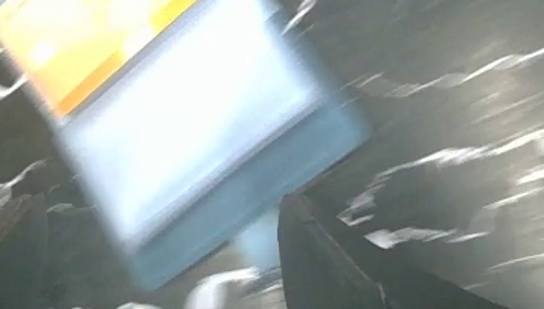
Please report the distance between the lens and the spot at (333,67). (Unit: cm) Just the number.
24.8
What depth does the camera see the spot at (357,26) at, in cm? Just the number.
24.6
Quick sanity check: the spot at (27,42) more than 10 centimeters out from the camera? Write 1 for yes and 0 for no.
1
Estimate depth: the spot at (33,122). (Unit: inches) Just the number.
10.9
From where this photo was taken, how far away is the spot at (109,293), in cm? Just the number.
26.5
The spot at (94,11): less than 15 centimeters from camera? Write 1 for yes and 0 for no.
0
